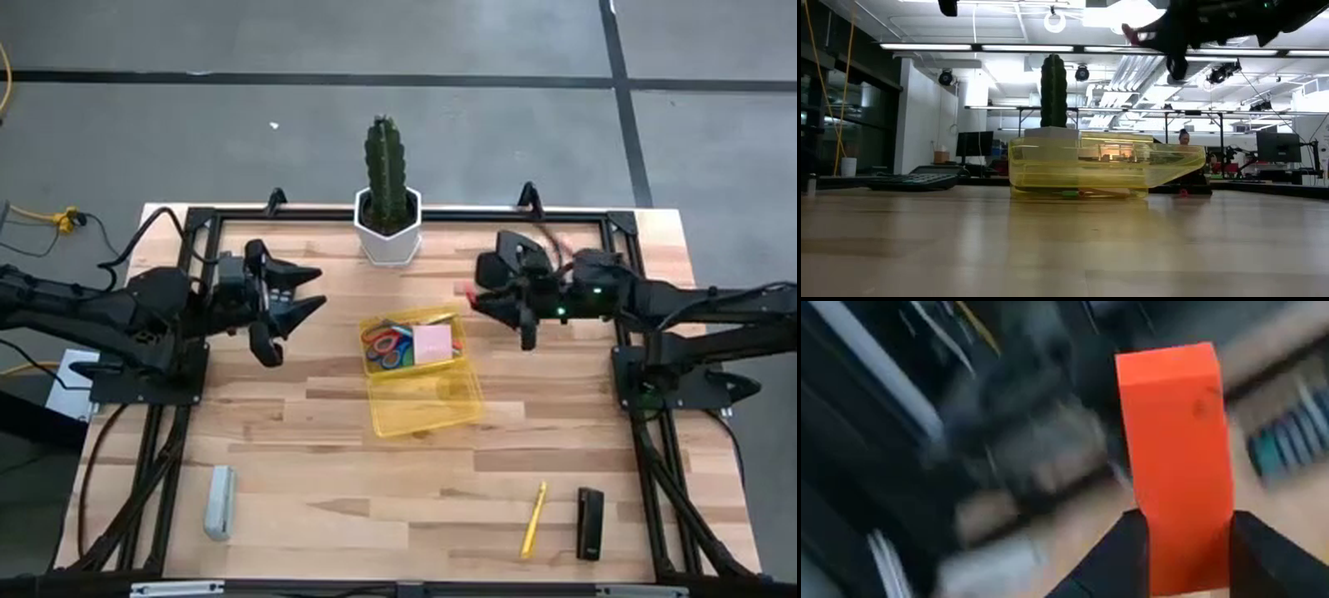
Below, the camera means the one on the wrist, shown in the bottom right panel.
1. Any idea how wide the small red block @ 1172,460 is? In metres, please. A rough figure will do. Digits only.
0.02
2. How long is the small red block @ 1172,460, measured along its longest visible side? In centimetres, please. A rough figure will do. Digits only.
5
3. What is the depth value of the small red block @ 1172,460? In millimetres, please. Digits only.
103
